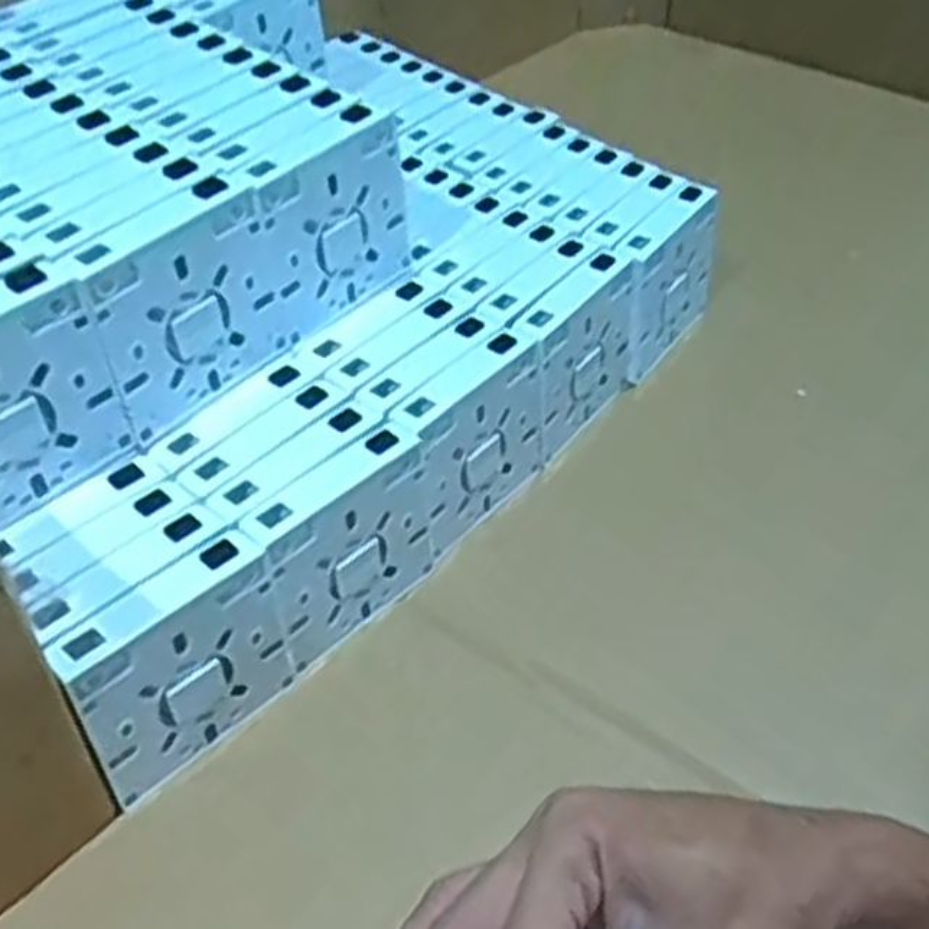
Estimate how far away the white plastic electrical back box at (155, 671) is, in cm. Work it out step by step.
Opposite edges: (63, 685), (265, 556)
Actual size ≈ 9.6 cm
Apparent size = √((265 - 63)² + (685 - 556)²) = 240 px
Focal length ≈ 1120 px
Distance = focal length × actual size / apparent size = 1120 × 9.6 / 240 = 44.8 cm
